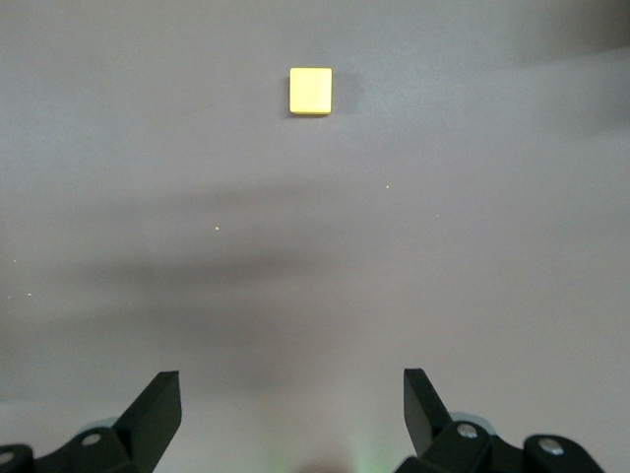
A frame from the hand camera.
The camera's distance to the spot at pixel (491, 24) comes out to forty-seven centimetres.
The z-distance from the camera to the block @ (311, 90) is forty-five centimetres.
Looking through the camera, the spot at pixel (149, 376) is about sixty-one centimetres away.
